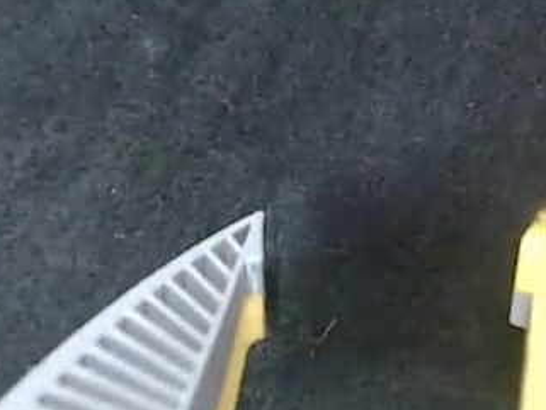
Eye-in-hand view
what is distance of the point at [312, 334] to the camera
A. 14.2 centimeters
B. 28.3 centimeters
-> A. 14.2 centimeters
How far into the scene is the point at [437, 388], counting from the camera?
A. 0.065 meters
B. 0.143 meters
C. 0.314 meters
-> B. 0.143 meters
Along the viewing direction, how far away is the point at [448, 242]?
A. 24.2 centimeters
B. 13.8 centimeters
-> B. 13.8 centimeters
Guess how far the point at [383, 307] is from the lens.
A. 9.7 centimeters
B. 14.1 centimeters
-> B. 14.1 centimeters
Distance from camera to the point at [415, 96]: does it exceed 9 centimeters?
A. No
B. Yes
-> B. Yes
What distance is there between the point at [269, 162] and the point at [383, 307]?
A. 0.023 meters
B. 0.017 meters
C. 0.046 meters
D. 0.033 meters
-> D. 0.033 meters
